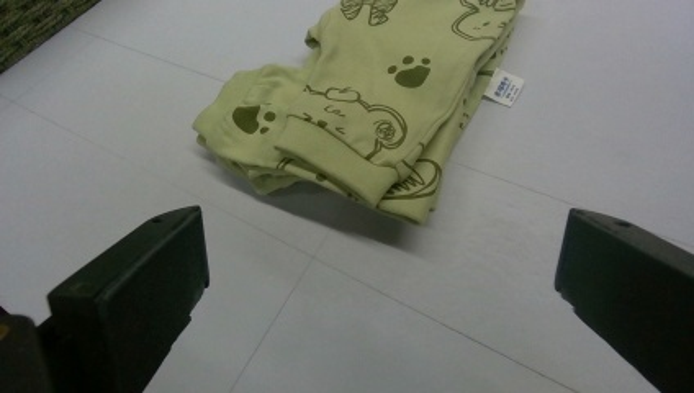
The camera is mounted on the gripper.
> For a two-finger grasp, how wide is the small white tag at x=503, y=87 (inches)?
Around 0.8in
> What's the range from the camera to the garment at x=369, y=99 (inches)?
Around 8.5in
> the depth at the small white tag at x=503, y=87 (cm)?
Around 24.2cm
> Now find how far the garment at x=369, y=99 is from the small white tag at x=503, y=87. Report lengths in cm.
Around 9.8cm
